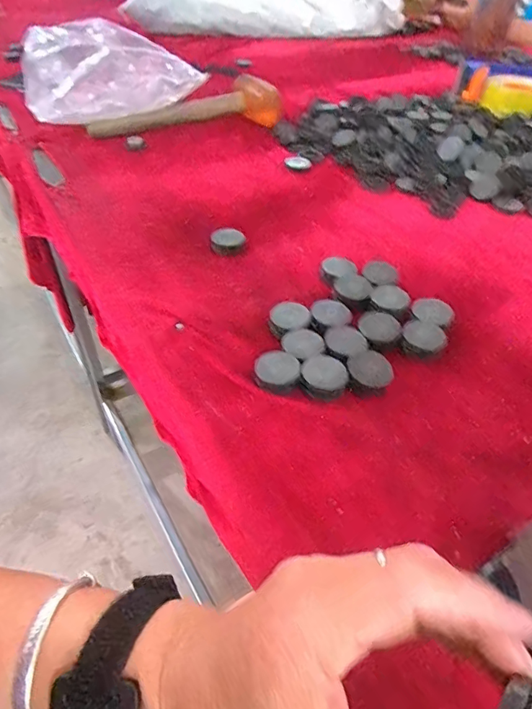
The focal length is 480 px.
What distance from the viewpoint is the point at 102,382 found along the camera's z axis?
3.660 feet

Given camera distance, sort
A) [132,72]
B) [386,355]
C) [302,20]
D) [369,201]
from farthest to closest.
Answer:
[302,20] → [132,72] → [369,201] → [386,355]

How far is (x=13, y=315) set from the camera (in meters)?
1.585

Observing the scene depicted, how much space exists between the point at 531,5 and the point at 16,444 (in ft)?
6.153

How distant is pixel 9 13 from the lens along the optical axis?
1.596 meters

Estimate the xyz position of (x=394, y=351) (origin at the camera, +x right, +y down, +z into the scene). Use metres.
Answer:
(0.100, -0.002, 0.374)

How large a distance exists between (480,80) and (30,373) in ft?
4.328

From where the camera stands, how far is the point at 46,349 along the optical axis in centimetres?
139.9

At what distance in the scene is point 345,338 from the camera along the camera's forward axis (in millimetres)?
380

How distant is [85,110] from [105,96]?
52 mm

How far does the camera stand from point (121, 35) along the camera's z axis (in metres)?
0.718

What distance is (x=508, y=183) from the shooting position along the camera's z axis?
59.6 centimetres

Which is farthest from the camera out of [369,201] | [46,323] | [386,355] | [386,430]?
[46,323]

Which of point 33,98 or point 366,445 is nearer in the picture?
point 366,445

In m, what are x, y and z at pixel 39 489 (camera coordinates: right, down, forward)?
(-0.525, 0.313, 1.114)

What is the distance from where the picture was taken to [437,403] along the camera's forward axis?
0.337 metres

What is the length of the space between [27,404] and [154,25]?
103.8cm

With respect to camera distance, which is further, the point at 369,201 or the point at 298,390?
the point at 369,201

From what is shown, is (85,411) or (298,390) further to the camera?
(85,411)

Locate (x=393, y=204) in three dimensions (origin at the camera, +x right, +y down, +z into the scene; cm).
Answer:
(15.6, -18.4, 58.7)

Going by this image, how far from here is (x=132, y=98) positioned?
77.5 cm

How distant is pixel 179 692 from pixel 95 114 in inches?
29.57

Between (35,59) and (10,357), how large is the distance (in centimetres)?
99.5
